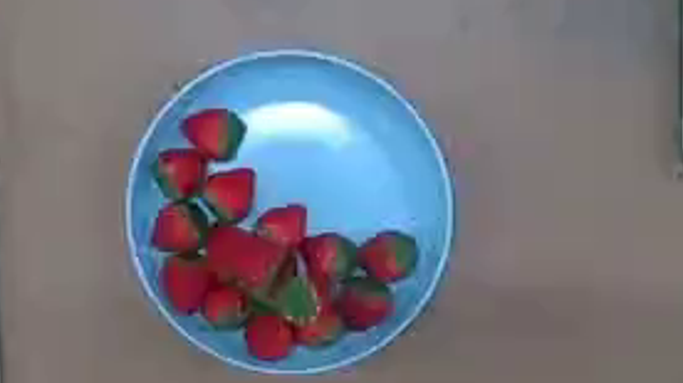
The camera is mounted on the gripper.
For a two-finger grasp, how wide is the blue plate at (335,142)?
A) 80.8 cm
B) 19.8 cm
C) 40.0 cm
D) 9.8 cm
B) 19.8 cm
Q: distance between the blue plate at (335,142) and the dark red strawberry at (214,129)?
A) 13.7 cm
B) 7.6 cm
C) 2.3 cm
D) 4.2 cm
B) 7.6 cm
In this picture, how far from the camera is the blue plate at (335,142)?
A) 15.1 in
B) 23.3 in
B) 23.3 in
